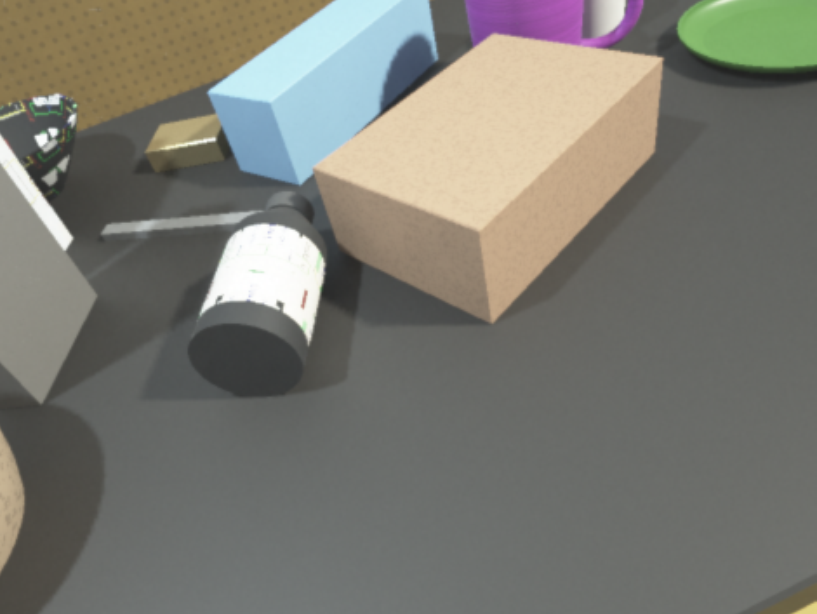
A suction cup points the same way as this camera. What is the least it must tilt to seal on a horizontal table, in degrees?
45

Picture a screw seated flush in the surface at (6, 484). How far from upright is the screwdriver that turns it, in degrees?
76

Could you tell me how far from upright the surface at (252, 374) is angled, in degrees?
0

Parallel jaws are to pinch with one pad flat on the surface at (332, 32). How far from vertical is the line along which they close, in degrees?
0

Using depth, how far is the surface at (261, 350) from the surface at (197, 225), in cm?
17.6

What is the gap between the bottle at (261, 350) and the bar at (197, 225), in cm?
2.6

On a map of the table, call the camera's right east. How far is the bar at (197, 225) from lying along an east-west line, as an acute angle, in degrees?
7

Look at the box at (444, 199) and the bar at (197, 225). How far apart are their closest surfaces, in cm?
5.4

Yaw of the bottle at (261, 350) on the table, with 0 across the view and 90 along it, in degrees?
87

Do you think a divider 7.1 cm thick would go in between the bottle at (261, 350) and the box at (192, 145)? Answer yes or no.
Yes.

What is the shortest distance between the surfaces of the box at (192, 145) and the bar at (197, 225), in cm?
7.4

